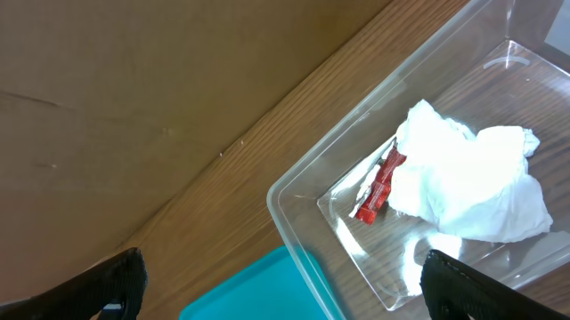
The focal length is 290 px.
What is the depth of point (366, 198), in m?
0.324
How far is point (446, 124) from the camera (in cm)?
28.2
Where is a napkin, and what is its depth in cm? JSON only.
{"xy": [471, 191], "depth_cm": 26.7}
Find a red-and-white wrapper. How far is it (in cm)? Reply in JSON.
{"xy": [378, 182], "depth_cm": 32.4}
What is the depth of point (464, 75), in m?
0.323
